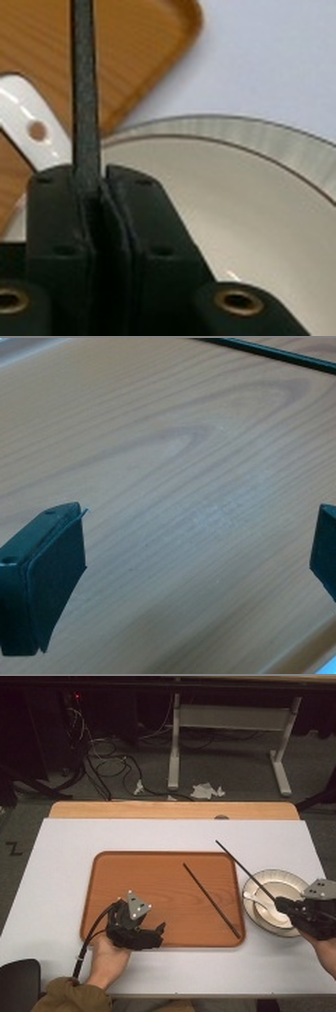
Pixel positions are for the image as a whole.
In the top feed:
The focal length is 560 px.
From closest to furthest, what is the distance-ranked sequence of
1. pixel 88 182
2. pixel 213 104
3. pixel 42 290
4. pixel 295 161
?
1. pixel 42 290
2. pixel 88 182
3. pixel 295 161
4. pixel 213 104

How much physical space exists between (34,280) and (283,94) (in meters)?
0.253

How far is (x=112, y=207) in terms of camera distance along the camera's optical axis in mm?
94

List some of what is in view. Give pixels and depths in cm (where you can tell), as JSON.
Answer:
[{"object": "spoon handle", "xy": [29, 120], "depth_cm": 15.9}, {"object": "held chopstick", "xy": [84, 37]}]

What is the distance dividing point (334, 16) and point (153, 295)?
0.313m

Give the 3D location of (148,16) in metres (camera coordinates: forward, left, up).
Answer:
(0.322, 0.012, 0.084)

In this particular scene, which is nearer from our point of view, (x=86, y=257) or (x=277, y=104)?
(x=86, y=257)

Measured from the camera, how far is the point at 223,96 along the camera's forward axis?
11.85 inches

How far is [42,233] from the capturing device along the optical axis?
3.21 inches

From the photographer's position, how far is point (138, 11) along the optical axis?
1.058 feet

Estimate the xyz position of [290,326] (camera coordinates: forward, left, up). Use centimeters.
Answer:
(7.0, -1.4, -1.9)

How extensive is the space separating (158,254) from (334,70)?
10.71 inches

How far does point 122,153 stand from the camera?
0.178 meters

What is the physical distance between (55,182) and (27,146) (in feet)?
0.197

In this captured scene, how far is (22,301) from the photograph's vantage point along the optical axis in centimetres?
6.9

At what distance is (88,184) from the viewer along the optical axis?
0.349 ft

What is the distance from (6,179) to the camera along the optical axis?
242 millimetres

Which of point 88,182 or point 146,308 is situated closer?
point 146,308
